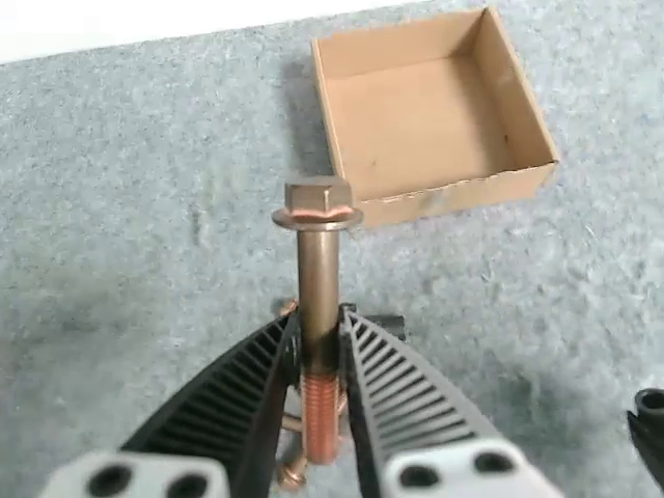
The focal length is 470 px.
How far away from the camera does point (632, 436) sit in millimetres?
238

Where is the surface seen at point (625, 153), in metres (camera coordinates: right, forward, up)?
(0.235, 0.376, 0.076)

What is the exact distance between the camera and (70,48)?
45.2 cm

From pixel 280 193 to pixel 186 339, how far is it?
136 millimetres

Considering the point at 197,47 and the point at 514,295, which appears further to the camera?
the point at 197,47

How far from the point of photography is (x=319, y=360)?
12.3 centimetres

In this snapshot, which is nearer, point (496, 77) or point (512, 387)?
point (512, 387)

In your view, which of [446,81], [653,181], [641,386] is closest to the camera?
[641,386]

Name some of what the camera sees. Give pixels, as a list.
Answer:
- copper bolt (319, 259)

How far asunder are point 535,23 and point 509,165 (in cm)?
15.7

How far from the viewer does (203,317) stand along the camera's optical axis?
34.9 centimetres

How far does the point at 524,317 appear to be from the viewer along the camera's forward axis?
333 mm

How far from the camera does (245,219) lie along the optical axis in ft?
1.238

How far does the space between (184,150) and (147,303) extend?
0.447 ft

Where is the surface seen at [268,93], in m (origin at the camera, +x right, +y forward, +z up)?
(-0.058, 0.422, 0.139)

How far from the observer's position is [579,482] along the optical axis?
0.291 m

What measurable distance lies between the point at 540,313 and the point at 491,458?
283mm

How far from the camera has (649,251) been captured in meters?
0.345
